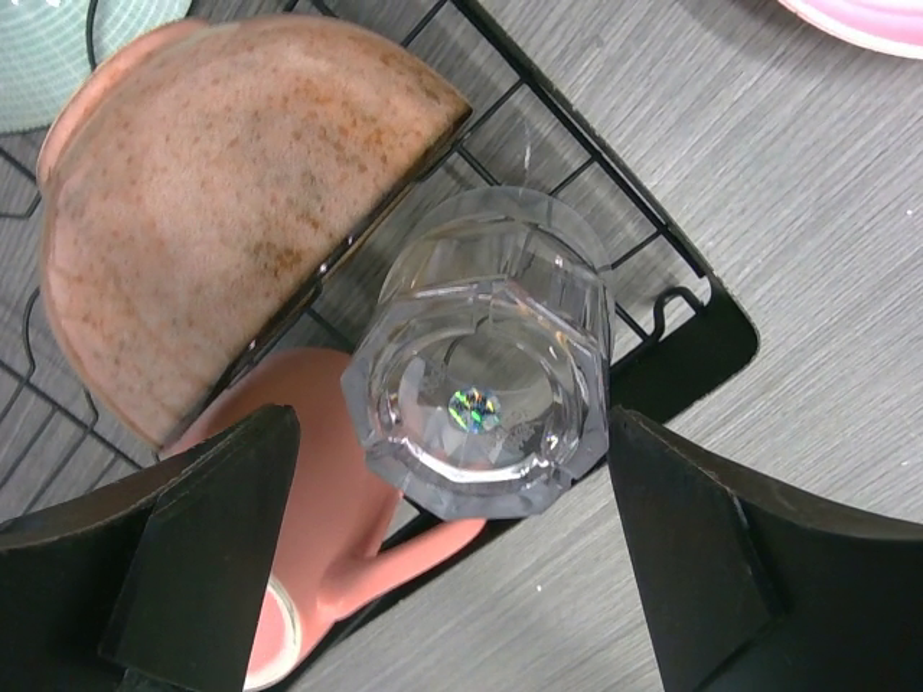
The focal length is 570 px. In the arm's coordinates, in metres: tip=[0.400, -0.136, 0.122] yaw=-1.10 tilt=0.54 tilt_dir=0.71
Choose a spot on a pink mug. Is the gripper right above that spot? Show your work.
Pink mug: pixel (316, 519)
Spot straight below the gripper: (450, 418)
Gap right in the image ~ -0.039 m
Gap up in the image ~ -0.035 m
Image right, in the arm's axes = (cos(yaw), sin(yaw)) = (cos(-1.10), sin(-1.10)) = (0.454, -0.891)
Image up, in the arm's axes = (-sin(yaw), cos(yaw)) = (0.891, 0.454)
Move = gap right * image right + gap up * image up = -0.039 * (0.454, -0.891) + (-0.035) * (0.891, 0.454) = (-0.049, 0.019) m
Target = tip + move = (0.400, -0.136) + (-0.049, 0.019) = (0.351, -0.117) m
Length of the move = sqrt((-0.049)**2 + 0.019**2) = 0.053 m
Lined up (within 0.02 m)? 0.053 >= 0.02, so no
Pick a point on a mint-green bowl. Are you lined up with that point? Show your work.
Mint-green bowl: pixel (101, 35)
Spot straight below the gripper: (450, 418)
Gap right in the image ~ -0.136 m
Gap up in the image ~ 0.103 m
Image right, in the arm's axes = (cos(yaw), sin(yaw)) = (cos(-1.10), sin(-1.10)) = (0.454, -0.891)
Image up, in the arm's axes = (-sin(yaw), cos(yaw)) = (0.891, 0.454)
Move = gap right * image right + gap up * image up = -0.136 * (0.454, -0.891) + 0.103 * (0.891, 0.454) = (0.030, 0.168) m
Target = tip + move = (0.400, -0.136) + (0.030, 0.168) = (0.430, 0.032) m
Length of the move = sqrt(0.030**2 + 0.168**2) = 0.171 m
Lined up (within 0.02 m)? 0.171 >= 0.02, so no
